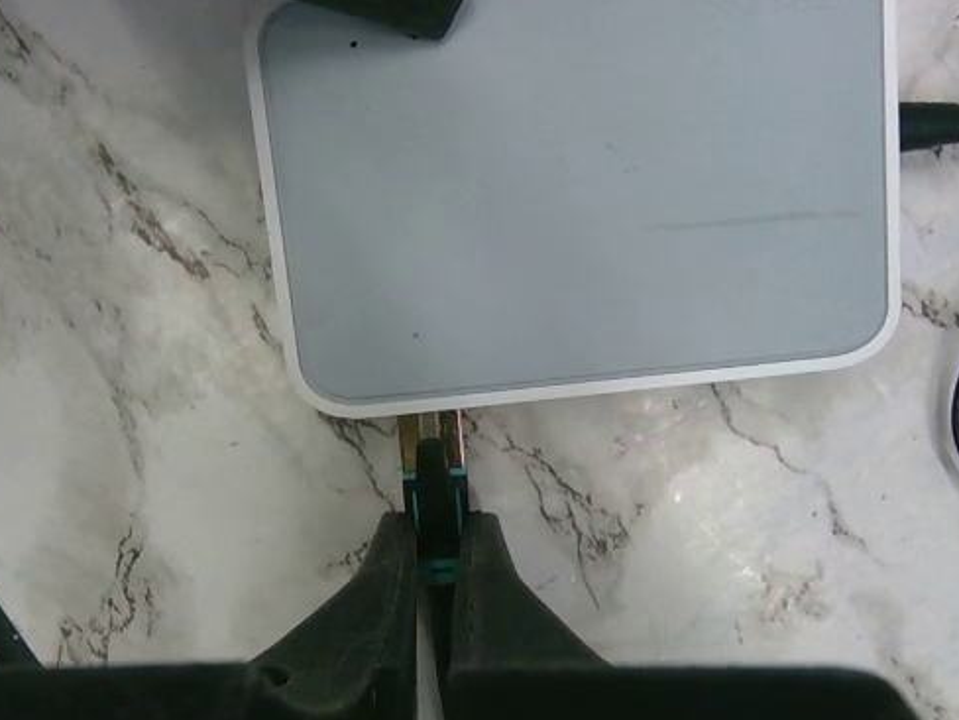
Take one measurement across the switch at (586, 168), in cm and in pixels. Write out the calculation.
Real size ≈ 10.2 cm
Edge pixels: (264, 203), (899, 135)
Size in the image = √((899 - 264)² + (203 - 135)²) = 639 px
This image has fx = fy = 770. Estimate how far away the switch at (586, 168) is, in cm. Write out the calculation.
Depth = focal length × real size / size in the image = 770 × 10.2 / 639 = 12.3 cm
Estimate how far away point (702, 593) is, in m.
0.159
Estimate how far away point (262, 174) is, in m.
0.122
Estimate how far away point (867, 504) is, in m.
0.157
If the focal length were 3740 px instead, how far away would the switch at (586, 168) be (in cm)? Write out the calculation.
Depth = focal length × real size / size in the image = 3740 × 10.2 / 639 = 59.7 cm
